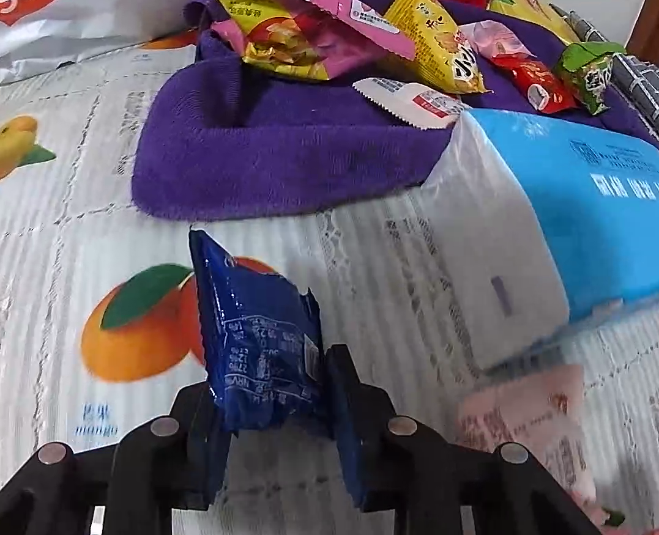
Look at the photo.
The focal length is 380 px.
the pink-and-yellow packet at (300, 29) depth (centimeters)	16.6
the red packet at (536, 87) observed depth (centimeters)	22.9
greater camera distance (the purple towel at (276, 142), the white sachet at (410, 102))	white sachet
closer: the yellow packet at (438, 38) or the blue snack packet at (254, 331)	blue snack packet
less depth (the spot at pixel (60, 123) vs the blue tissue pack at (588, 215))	blue tissue pack at (588, 215)
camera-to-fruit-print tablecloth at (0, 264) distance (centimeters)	12.6
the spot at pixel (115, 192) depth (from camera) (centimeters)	15.5
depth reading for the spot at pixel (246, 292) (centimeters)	9.6
